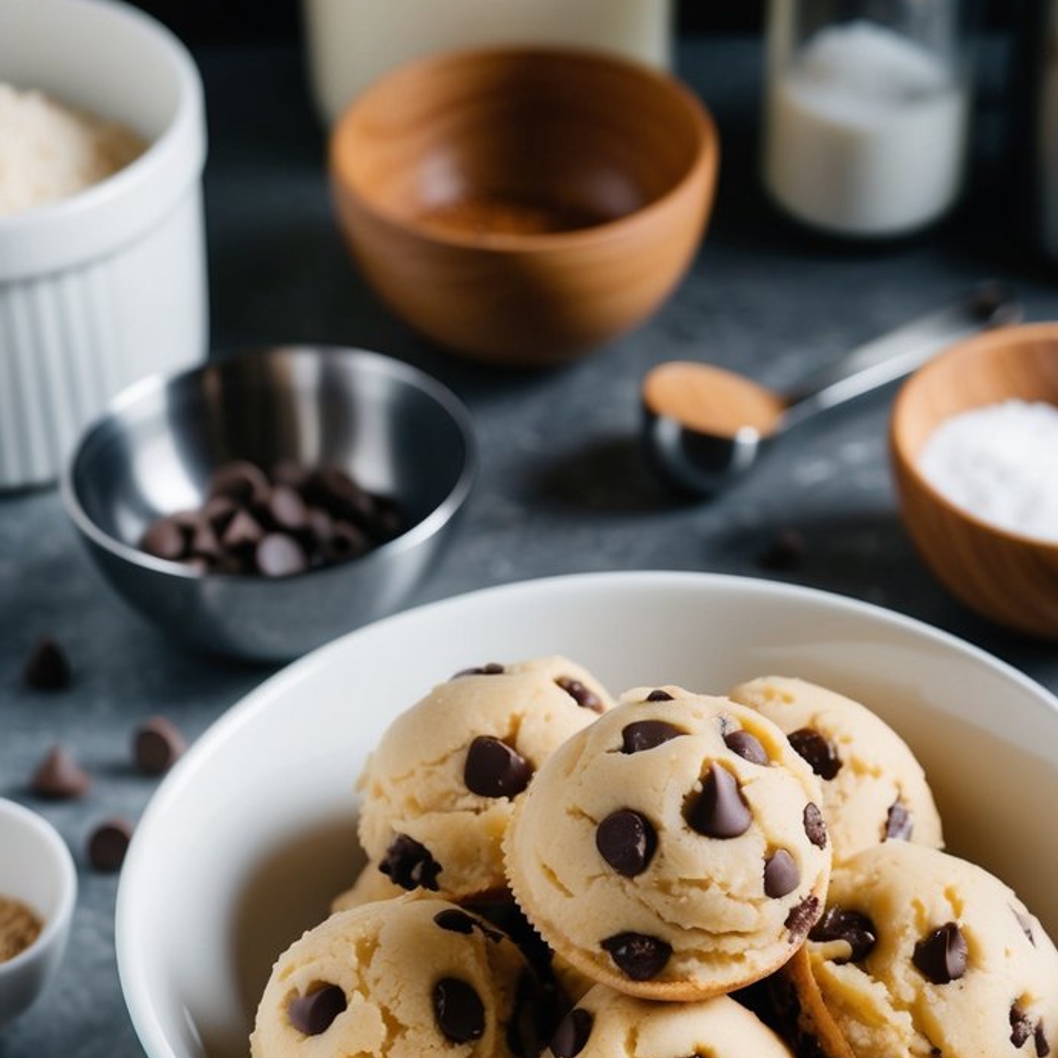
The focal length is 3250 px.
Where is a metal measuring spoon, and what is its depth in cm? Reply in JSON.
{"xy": [754, 415], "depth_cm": 89.3}
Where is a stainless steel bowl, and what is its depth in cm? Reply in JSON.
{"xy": [270, 431], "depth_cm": 87.6}
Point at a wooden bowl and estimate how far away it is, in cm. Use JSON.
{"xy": [524, 195], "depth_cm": 97.2}
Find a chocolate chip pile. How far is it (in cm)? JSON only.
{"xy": [274, 521], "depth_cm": 83.8}
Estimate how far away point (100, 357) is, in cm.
87.2
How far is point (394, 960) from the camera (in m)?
0.651
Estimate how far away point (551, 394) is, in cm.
93.5
